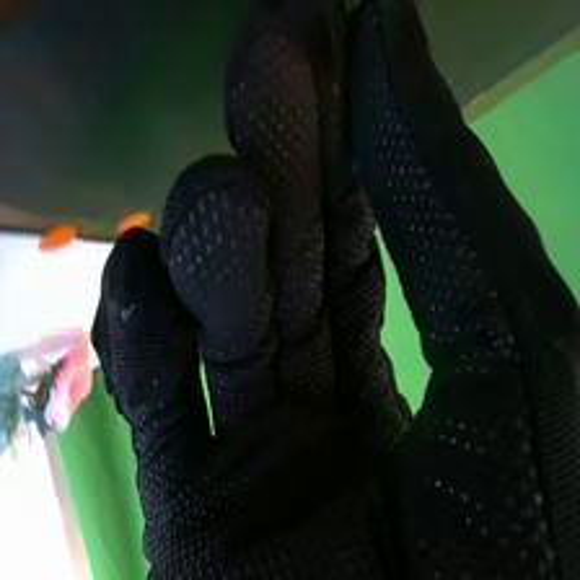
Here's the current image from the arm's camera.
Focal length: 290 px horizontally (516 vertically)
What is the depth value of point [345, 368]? roughly 9.8 cm
